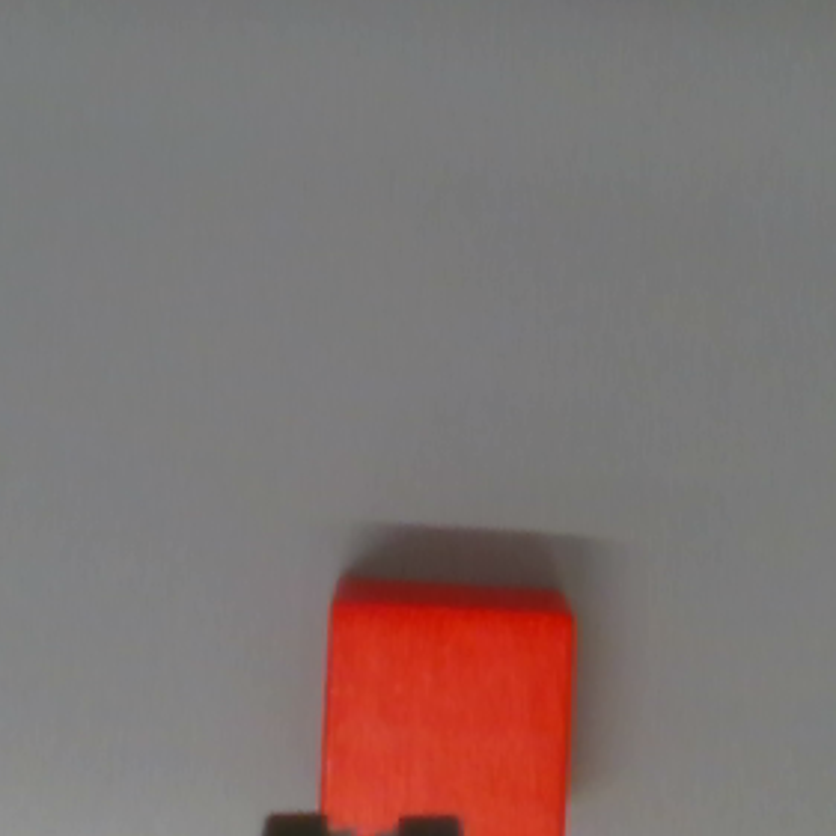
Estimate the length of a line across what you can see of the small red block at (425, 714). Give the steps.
Physical size ≈ 4.3 cm
Edges: (328, 709), (568, 723)
Size in pixels = √((568 − 328)² + (723 − 709)²) = 240 px
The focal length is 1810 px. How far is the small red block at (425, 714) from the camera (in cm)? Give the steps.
Distance from the camera = focal length × physical size / size in pixels = 1810 × 4.3 / 240 = 32.4 cm
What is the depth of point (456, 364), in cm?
34.6
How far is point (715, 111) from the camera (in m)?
0.34
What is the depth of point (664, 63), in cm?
34.3
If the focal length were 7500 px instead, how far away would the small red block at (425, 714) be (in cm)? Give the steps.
Distance from the camera = focal length × physical size / size in pixels = 7500 × 4.3 / 240 = 134.4 cm
